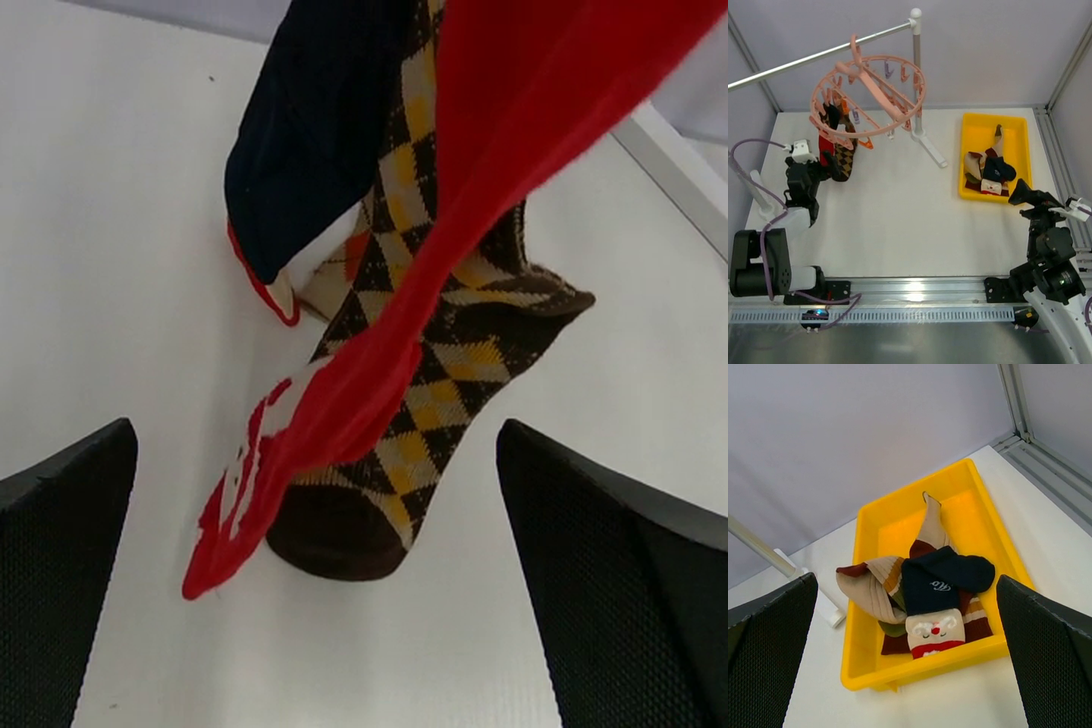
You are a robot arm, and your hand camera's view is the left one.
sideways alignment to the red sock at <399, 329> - right: 0.016m
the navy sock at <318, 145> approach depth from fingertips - 0.109m
